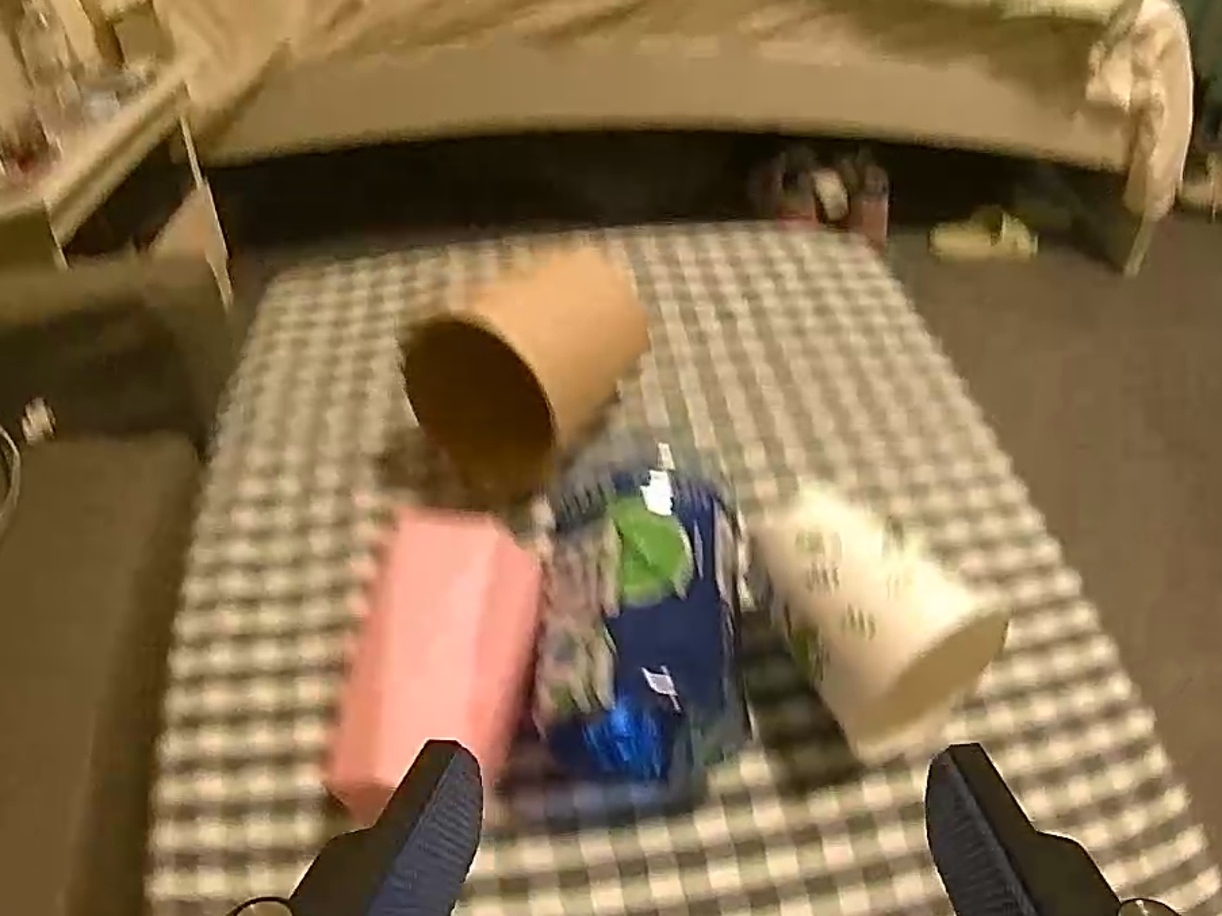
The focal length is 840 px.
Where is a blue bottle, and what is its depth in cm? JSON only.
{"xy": [652, 646], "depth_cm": 24.8}
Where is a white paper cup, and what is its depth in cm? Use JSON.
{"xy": [889, 624], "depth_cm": 26.0}
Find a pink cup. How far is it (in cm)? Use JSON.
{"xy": [436, 658], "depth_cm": 25.1}
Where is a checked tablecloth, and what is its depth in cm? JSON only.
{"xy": [868, 374], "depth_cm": 43.7}
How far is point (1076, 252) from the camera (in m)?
1.590
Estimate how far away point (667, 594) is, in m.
0.260
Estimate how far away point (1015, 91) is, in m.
1.241
